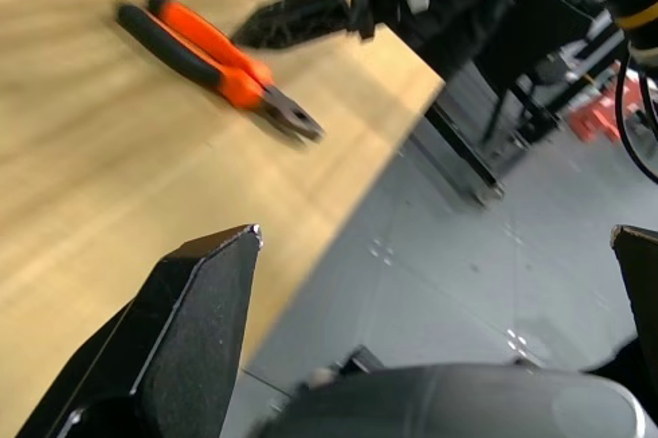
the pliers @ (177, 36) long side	14.5 cm.
